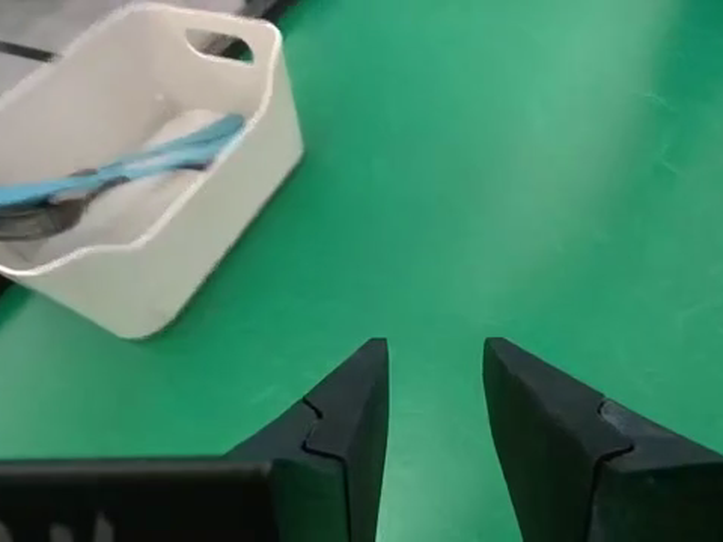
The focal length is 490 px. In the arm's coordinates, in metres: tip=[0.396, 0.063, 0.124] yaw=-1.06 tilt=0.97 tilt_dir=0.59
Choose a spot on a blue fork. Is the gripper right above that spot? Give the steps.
Blue fork: pixel (88, 181)
Going straight down, the gripper lands at: (451, 486)
Offset right in the image ≈ -0.205 m
Offset up in the image ≈ 0.169 m
Image right, in the arm's axes = (cos(yaw), sin(yaw)) = (cos(-1.06), sin(-1.06)) = (0.489, -0.872)
Image up, in the arm's axes = (-sin(yaw), cos(yaw)) = (0.872, 0.489)
Move = offset right × image right + offset up × image up = -0.205 × (0.489, -0.872) + 0.169 × (0.872, 0.489) = (0.047, 0.261) m
Target = tip + move = (0.396, 0.063) + (0.047, 0.261) = (0.443, 0.324) m
Length of the move = √(0.047² + 0.261²) = 0.265 m
Lined up (within 0.02 m)? 0.265 ≥ 0.02, so no
